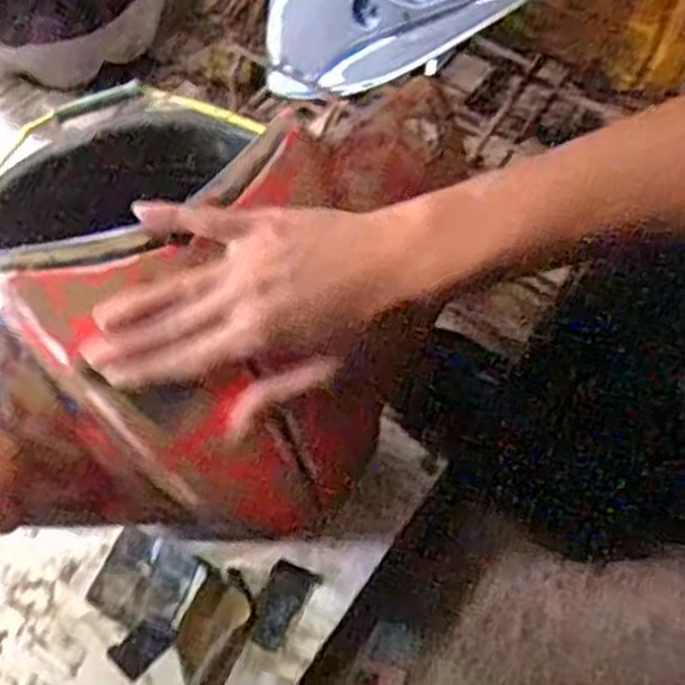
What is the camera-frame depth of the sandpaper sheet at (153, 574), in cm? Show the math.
Opposite edges: (178, 540), (123, 630)
Real size across the view ≈ 9.4 cm
Size in pixels = √((178 - 123)² + (630 - 540)²) = 105 px
Focal length ≈ 870 px
Depth = focal length × real size / size in pixels = 870 × 9.4 / 105 = 77.9 cm
